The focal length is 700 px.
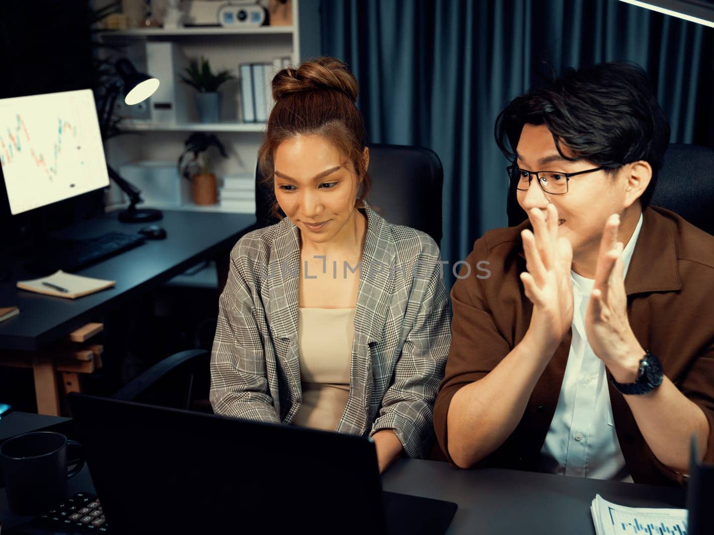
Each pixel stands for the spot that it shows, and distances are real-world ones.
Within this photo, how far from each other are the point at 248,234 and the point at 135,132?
1.70m

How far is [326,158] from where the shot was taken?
4.33ft

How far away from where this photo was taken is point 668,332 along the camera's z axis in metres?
1.14

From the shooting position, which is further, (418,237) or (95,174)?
(95,174)

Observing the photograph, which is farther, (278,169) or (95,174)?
(95,174)

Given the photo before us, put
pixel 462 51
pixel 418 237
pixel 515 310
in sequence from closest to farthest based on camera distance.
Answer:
pixel 515 310 → pixel 418 237 → pixel 462 51

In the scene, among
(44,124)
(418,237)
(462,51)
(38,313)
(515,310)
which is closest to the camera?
(515,310)

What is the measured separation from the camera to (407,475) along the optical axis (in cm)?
103

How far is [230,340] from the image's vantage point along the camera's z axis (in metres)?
1.42

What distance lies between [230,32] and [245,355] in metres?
1.81

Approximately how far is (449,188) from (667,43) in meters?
0.92

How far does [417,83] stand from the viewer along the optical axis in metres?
2.74

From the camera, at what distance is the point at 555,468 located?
1254mm

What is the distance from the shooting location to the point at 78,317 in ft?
5.68

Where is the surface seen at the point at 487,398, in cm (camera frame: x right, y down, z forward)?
(20, 20, 108)

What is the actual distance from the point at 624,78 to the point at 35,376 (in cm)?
150

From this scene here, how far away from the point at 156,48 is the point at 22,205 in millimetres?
1118

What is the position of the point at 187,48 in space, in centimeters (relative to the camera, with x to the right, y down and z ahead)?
(-75, -97, 311)

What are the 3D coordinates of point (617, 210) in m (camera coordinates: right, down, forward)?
(0.44, -0.10, 1.16)

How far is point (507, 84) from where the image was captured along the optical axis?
2.64m

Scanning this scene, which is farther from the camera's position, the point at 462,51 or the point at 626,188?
the point at 462,51

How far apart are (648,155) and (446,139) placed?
1.61 meters

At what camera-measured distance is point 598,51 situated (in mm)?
2482
